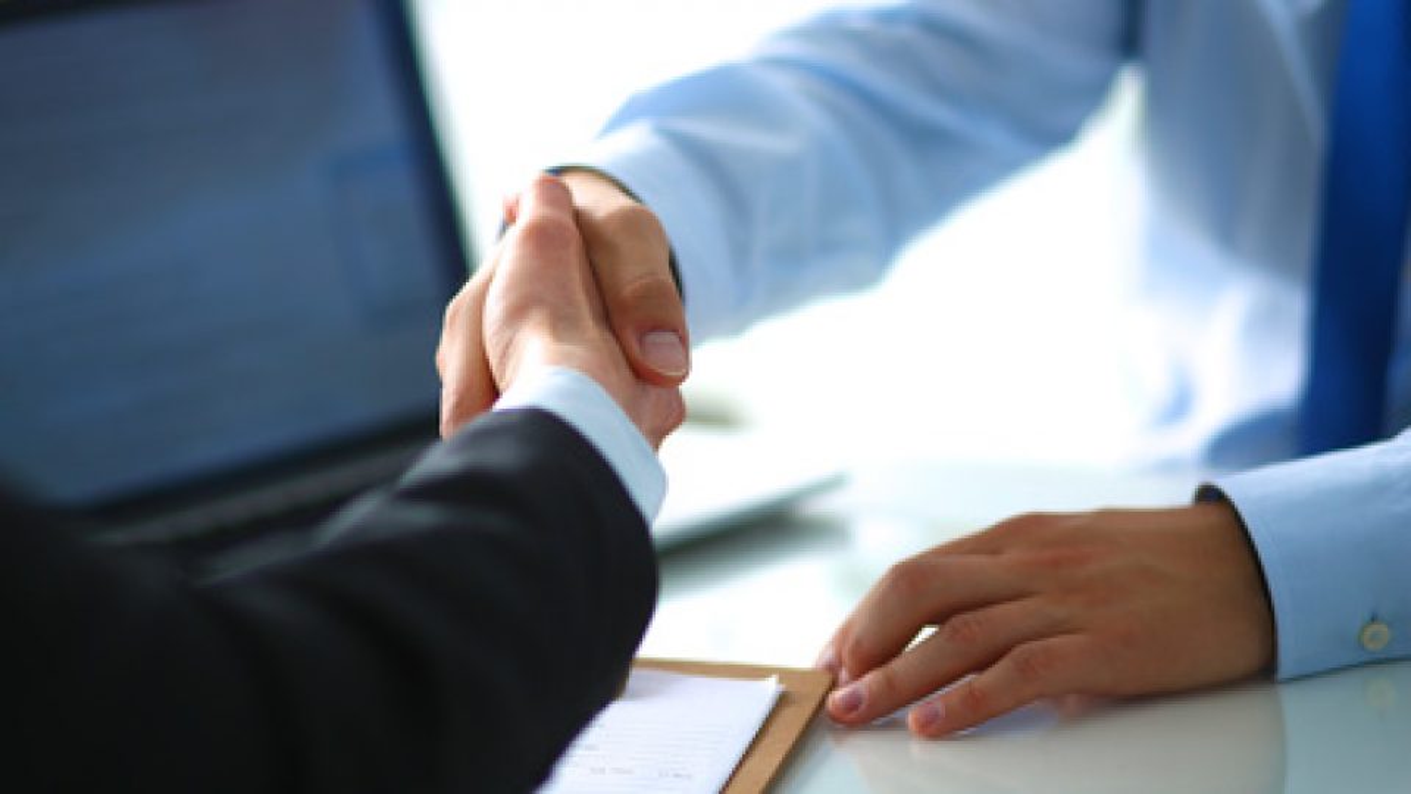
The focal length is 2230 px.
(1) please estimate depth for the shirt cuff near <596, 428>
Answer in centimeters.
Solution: 91.7 cm
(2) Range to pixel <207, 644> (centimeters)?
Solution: 75.7 cm
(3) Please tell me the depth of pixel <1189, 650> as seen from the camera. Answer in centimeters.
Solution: 110.0 cm
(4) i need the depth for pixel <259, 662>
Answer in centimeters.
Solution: 77.0 cm
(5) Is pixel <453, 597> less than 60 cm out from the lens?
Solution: no
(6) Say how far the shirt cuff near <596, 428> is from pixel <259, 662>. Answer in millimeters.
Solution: 199 mm
